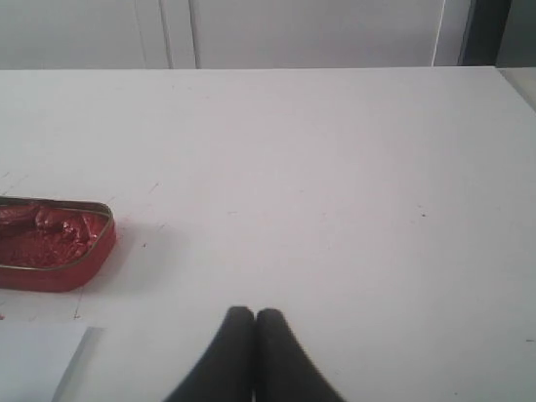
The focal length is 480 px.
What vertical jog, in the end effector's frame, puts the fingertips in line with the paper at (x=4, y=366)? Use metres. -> Down by 0.125 m.
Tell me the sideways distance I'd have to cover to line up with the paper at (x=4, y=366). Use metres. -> Left by 0.157 m.
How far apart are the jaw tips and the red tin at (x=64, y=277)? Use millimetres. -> 264 mm.
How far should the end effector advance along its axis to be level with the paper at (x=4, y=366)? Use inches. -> 6.2 in.
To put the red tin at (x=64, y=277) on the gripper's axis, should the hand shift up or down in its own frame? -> Down.
